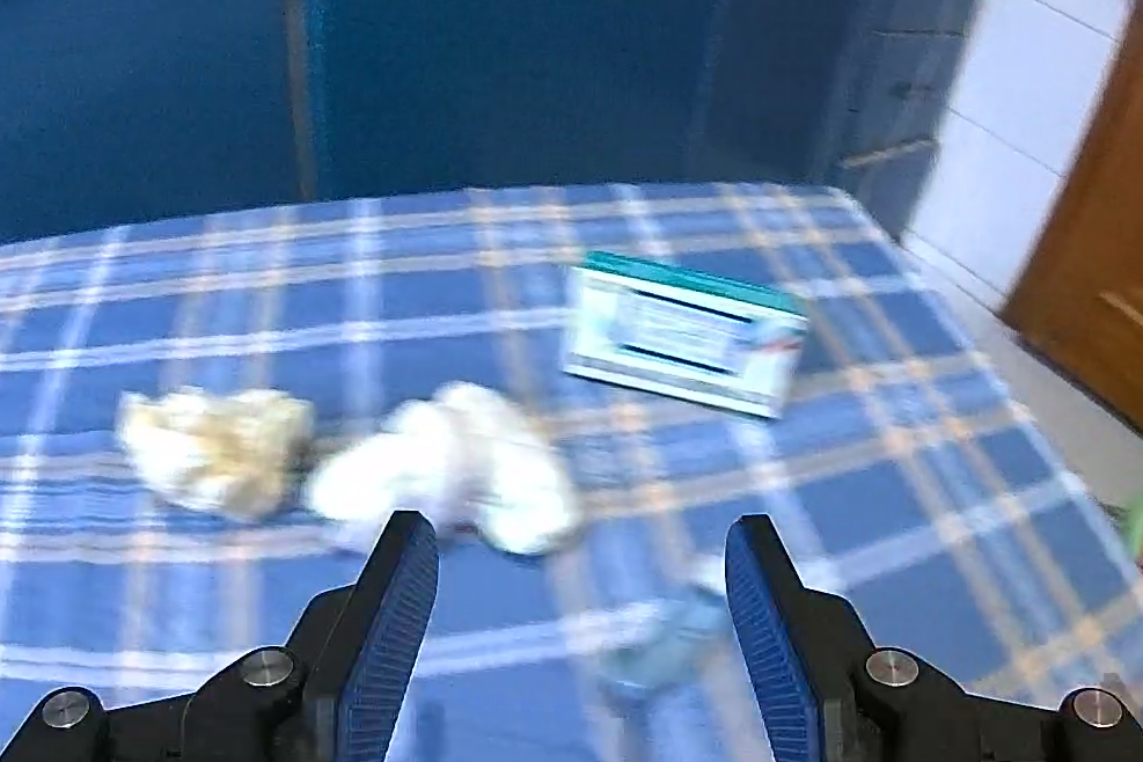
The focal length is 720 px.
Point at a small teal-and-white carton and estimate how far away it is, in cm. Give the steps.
Pixel: (688, 335)
Edges: (567, 307), (796, 361)
Size in the image = √((796 - 567)² + (361 - 307)²) = 235 px
Physical size ≈ 9.3 cm
Depth = focal length · physical size / size in the image = 720 · 9.3 / 235 = 28.5 cm
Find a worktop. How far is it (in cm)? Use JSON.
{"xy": [60, 572], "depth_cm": 19.6}
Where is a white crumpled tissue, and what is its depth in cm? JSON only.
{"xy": [454, 468], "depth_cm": 21.3}
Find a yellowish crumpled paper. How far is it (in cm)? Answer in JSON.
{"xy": [219, 451], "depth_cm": 20.3}
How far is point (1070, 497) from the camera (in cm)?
27.0
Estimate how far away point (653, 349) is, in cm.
28.4
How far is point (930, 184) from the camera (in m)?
1.38
